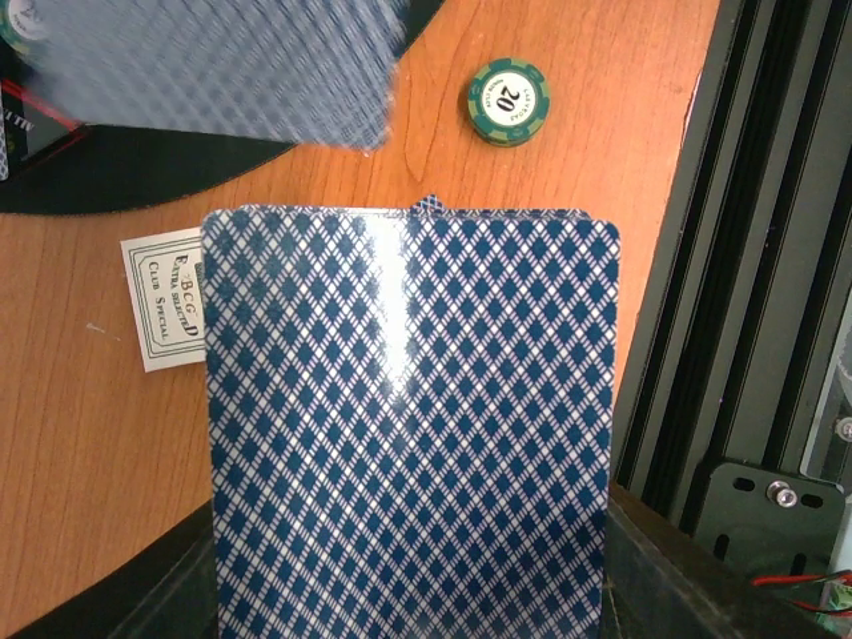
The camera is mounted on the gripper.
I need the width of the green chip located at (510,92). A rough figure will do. 4 centimeters
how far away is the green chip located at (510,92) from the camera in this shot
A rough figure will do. 25 centimeters
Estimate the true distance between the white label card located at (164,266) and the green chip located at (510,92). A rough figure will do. 19 centimeters
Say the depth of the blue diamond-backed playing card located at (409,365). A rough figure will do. 8 centimeters
